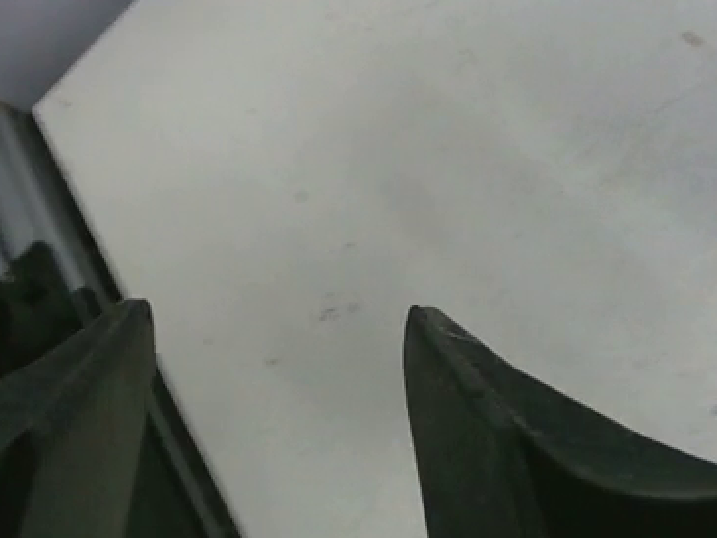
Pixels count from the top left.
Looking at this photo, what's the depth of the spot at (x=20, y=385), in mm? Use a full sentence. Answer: The distance from the camera to the spot at (x=20, y=385) is 97 mm.
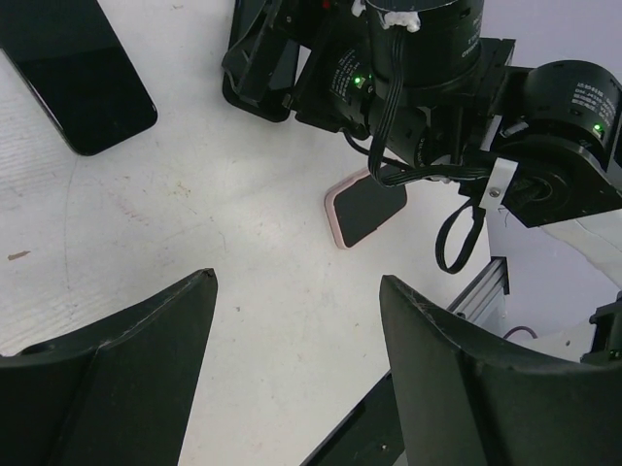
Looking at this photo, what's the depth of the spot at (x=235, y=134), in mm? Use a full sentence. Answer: The distance from the camera to the spot at (x=235, y=134) is 362 mm.
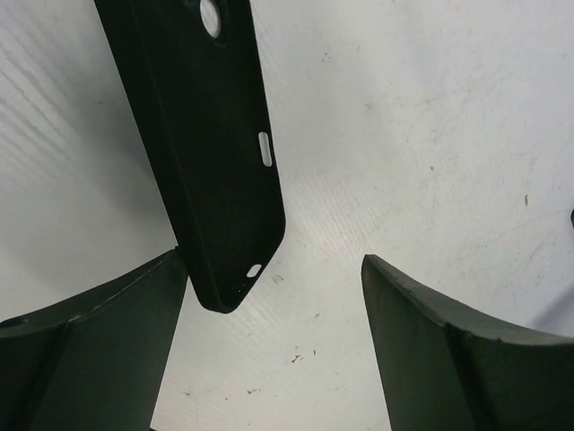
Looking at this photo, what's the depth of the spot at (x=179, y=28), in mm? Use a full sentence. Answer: The distance from the camera to the spot at (x=179, y=28) is 134 mm.
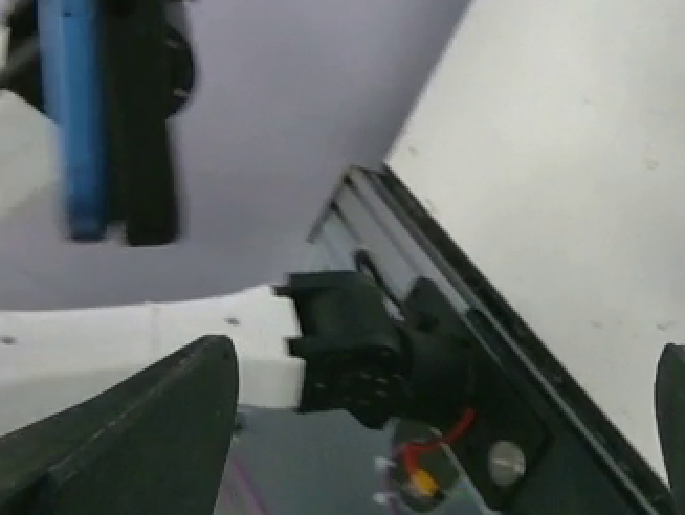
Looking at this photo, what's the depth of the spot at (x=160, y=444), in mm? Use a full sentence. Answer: The distance from the camera to the spot at (x=160, y=444) is 113 mm.
